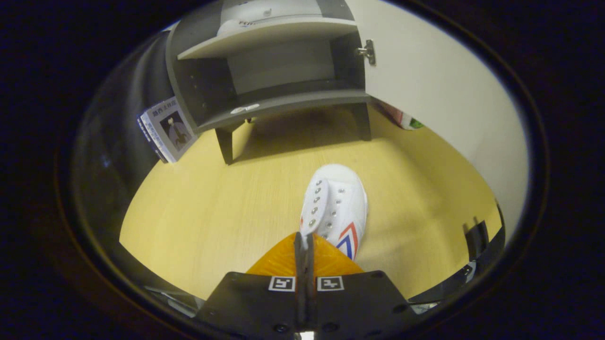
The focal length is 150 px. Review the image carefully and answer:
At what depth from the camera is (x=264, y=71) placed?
1.259 feet

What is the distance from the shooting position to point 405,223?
0.198m

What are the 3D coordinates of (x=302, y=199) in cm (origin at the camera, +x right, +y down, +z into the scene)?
(-0.7, 4.4, 25.2)

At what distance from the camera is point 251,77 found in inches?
15.42

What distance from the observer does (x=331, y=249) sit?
11.3 centimetres

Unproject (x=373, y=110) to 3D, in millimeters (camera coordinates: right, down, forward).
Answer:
(229, -256, 449)

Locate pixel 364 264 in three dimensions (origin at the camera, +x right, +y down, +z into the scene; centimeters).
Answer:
(7.8, 13.7, 16.7)

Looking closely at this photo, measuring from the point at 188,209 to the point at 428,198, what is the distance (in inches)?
18.89

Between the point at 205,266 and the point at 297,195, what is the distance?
22.1 centimetres

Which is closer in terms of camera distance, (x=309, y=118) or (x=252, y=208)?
(x=252, y=208)

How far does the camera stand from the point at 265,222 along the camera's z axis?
0.752 ft

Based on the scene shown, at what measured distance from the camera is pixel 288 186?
0.273m

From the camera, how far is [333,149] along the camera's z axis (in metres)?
0.327

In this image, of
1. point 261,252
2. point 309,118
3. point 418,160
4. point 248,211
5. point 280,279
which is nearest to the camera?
point 280,279

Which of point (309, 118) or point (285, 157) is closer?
point (285, 157)

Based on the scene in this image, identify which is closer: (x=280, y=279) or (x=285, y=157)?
(x=280, y=279)

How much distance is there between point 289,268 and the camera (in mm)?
86

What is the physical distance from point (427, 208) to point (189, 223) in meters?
0.446

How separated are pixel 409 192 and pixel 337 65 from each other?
0.465 meters

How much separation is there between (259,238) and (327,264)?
15.2 cm

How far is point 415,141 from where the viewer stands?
33.1 cm

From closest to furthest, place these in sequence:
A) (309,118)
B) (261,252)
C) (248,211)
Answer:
(261,252), (248,211), (309,118)

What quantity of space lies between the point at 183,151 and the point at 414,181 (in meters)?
0.680
